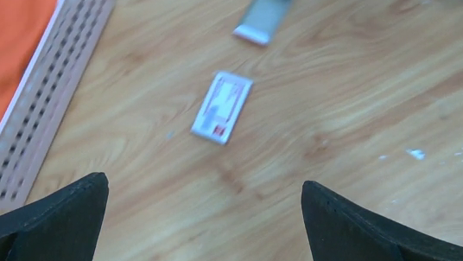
The physical length of the small white box at (228, 92) comes to roughly 70mm.
The breadth of the small white box at (228, 92) is about 38mm.
The estimated depth of the pink plastic basket at (2, 182) from the camera is 326mm.
The depth at the small white box at (228, 92) is 340mm.
